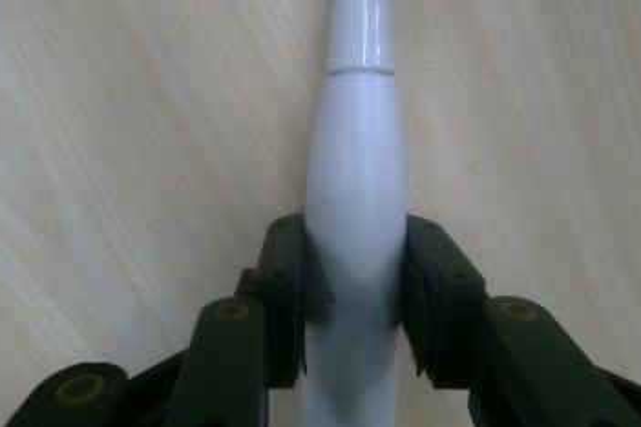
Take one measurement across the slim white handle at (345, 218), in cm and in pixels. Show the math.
Real size ≈ 2.1 cm
Edge pixels: (305, 218), (404, 219)
Size in pixels = √((404 − 305)² + (219 − 218)²) = 99 px
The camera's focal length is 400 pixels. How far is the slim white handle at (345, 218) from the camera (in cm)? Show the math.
Depth = focal length × real size ÷ size in pixels = 400 × 2.1 ÷ 99 = 8.5 cm
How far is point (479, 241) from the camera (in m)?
0.12
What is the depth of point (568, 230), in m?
0.12
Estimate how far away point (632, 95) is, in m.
0.11
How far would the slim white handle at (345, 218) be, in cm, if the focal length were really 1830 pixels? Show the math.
Depth = focal length × real size ÷ size in pixels = 1830 × 2.1 ÷ 99 = 38.8 cm
